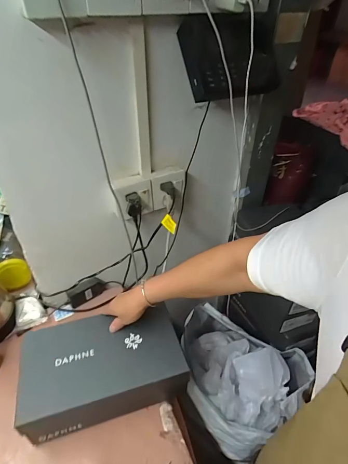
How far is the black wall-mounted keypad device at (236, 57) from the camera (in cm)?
57.7
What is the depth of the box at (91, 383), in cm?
59.2
